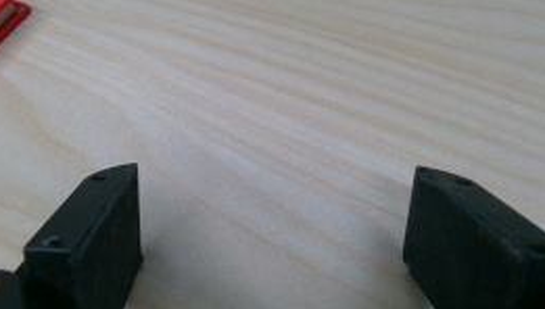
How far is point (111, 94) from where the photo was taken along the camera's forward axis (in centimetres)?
12.8

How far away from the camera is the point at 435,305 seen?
8.5 cm

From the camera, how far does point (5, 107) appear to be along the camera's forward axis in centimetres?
12.2

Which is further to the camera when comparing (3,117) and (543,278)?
(3,117)

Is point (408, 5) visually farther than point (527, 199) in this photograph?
Yes

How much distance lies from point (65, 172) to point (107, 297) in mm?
55

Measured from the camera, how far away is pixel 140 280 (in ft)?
0.330

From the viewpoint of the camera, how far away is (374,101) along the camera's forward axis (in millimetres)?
134

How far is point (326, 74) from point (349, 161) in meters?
0.031

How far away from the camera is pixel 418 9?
15.7 cm

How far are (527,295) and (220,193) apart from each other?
69mm

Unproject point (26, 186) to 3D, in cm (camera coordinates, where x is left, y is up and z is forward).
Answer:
(6.3, -0.8, 11.0)

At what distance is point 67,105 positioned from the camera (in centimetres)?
12.5

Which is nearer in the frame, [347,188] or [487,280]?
[487,280]

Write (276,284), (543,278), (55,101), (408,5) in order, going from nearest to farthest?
(543,278) → (276,284) → (55,101) → (408,5)

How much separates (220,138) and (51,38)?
0.217 feet

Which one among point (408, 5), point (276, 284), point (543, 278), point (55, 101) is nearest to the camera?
point (543, 278)

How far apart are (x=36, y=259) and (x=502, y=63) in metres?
0.141

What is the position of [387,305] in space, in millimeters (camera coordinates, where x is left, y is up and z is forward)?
(-25, -34, 103)

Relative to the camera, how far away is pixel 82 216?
0.067 meters

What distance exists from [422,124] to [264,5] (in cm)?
6.5

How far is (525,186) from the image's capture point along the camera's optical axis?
0.403 feet

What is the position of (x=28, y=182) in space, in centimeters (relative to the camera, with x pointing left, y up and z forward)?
(6.3, -0.7, 11.1)
